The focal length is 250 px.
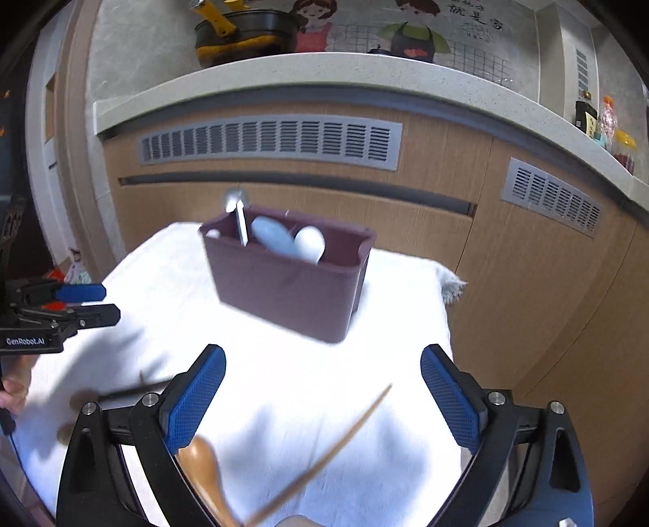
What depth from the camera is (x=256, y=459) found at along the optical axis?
160 mm

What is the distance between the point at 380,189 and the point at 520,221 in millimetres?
270

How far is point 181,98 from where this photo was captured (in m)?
0.328

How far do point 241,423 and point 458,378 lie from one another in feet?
0.621

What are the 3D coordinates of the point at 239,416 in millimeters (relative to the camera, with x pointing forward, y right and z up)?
(191, -76, -128)

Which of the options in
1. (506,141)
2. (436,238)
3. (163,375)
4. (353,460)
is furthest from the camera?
(436,238)

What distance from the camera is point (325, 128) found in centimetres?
35.0

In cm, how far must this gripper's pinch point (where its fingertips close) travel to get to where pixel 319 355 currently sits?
13.6

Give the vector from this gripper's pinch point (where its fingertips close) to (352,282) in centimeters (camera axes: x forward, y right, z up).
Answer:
(8.8, 2.5, 3.0)

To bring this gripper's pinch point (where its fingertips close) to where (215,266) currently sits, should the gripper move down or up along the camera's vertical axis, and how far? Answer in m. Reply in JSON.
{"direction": "up", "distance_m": 0.046}

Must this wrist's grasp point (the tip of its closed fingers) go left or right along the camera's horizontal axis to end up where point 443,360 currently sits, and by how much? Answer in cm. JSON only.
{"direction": "right", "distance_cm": 4.8}

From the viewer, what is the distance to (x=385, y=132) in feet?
1.089

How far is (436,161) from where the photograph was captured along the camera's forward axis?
0.335m

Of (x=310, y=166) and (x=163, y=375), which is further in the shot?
(x=310, y=166)

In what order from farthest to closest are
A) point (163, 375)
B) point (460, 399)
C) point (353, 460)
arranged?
point (163, 375), point (353, 460), point (460, 399)

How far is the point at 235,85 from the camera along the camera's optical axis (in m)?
0.307

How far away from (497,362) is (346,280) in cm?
61.0

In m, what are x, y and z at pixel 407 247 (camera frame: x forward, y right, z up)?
(0.433, 0.151, 0.049)

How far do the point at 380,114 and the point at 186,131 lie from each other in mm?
377

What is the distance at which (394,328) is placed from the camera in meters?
0.291

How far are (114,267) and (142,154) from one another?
15.68 inches

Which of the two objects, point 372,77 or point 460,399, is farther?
point 372,77

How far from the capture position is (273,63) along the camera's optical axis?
10.91 inches

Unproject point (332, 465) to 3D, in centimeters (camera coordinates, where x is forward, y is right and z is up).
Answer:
(16.1, 0.7, -15.6)

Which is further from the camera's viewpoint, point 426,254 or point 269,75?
point 426,254

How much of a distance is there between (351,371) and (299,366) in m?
0.053

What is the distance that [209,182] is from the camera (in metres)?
0.461
